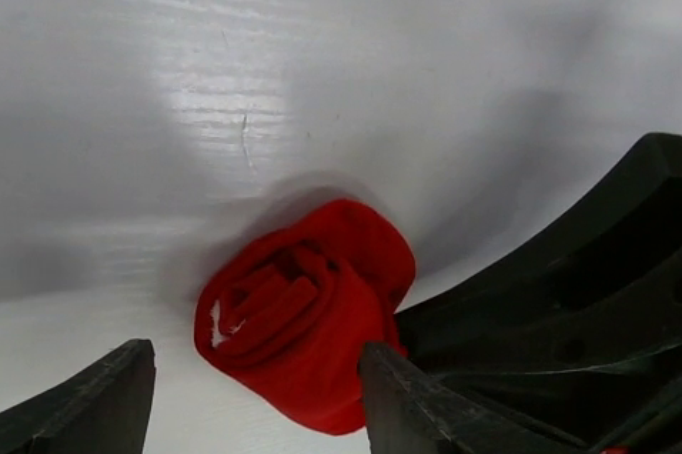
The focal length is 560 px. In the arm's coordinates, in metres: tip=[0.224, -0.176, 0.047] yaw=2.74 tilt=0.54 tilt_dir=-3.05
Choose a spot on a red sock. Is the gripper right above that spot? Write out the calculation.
Red sock: at (288, 314)
Spot straight below the gripper: (199, 271)
Offset right in the picture ≈ 0.018 m
Offset up in the picture ≈ -0.007 m
Picture right, in the arm's axes = (cos(yaw), sin(yaw)) = (cos(2.74), sin(2.74)) = (-0.920, 0.391)
Picture up, in the arm's axes = (-sin(yaw), cos(yaw)) = (-0.391, -0.920)
Move = offset right × picture right + offset up × picture up = 0.018 × (-0.920, 0.391) + (-0.007) × (-0.391, -0.920) = (-0.014, 0.013) m
Goal = tip + move = (0.224, -0.176) + (-0.014, 0.013) = (0.210, -0.163) m
Distance to move = √((-0.014)² + 0.013²) = 0.019 m
Lined up (within 0.02 m)? 0.019 < 0.02, so yes
